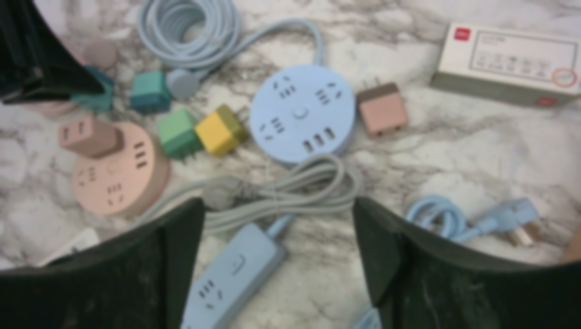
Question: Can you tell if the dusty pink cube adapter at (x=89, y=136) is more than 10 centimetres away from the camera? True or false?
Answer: True

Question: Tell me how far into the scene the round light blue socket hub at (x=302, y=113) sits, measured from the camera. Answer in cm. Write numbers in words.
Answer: Thirty centimetres

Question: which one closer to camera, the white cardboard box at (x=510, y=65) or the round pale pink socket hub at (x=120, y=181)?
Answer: The white cardboard box

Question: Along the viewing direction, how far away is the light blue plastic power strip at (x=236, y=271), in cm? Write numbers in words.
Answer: Twenty-seven centimetres

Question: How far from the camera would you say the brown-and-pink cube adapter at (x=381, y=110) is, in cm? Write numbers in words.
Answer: Twenty-eight centimetres

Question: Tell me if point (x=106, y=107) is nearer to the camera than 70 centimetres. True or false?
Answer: True

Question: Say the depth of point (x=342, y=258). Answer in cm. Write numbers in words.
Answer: Twenty-eight centimetres

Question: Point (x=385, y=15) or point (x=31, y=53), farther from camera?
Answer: Point (x=385, y=15)

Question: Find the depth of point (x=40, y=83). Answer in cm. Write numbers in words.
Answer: Twenty-eight centimetres

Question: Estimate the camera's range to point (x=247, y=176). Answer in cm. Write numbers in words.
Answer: Thirty-two centimetres

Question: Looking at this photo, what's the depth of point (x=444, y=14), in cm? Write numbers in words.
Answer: Thirty-three centimetres

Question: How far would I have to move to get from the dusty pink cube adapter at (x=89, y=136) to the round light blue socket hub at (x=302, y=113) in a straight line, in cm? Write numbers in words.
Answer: Twenty-one centimetres

